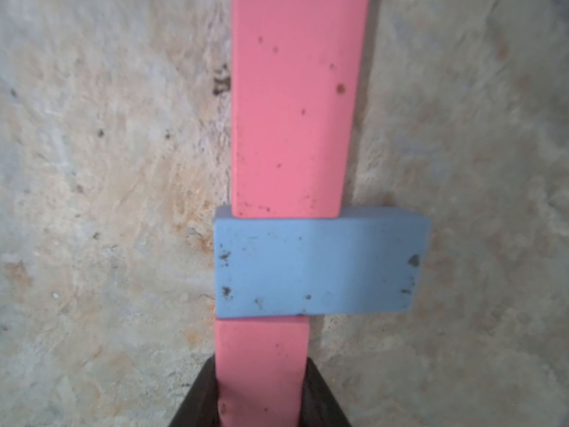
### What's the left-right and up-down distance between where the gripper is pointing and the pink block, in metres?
right: 0.001m; up: 0.019m

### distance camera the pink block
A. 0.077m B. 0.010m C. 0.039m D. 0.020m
A

